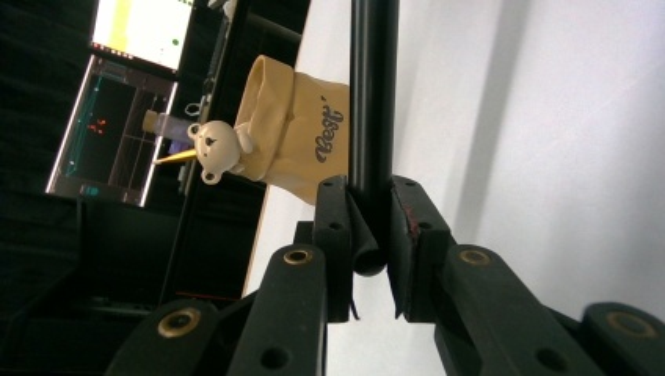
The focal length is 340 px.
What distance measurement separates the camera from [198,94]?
5.442 ft

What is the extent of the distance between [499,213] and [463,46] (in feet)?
0.28

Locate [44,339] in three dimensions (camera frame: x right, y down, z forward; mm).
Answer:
(-1027, 537, 1205)

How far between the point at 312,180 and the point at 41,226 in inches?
85.63

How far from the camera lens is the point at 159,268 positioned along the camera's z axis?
164.3 centimetres

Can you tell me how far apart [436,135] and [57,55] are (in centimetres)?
215.8

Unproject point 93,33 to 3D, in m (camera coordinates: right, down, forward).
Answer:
(-0.998, -0.646, 1.405)

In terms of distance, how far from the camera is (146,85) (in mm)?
1484

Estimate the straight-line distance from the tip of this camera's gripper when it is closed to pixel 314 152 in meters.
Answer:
0.10

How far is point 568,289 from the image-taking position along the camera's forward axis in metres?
0.10

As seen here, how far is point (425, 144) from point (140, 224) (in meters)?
1.63

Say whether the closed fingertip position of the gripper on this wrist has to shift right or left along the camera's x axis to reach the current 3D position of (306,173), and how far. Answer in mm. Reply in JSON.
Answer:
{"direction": "left", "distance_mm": 26}

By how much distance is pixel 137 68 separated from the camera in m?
1.47

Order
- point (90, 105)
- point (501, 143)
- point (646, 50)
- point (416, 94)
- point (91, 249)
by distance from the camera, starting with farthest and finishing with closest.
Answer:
point (91, 249)
point (90, 105)
point (416, 94)
point (501, 143)
point (646, 50)

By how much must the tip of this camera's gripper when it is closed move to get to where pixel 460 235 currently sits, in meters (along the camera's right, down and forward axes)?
(0.042, 0.012, 0.025)

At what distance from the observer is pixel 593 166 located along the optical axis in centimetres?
9.9

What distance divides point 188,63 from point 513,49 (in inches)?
69.48

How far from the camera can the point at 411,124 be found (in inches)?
7.34

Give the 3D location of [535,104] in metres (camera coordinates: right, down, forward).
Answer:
(0.072, -0.030, 0.121)

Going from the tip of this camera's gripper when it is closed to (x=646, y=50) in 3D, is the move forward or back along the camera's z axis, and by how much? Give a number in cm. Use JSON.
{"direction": "back", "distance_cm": 2.0}

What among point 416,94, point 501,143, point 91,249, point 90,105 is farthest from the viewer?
point 91,249

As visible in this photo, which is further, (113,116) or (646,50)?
(113,116)

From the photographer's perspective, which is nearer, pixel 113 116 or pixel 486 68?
pixel 486 68

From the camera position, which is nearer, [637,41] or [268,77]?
[637,41]

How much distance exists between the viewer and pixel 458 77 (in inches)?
6.33

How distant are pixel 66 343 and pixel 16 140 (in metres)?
1.11

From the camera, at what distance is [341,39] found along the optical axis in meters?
0.32
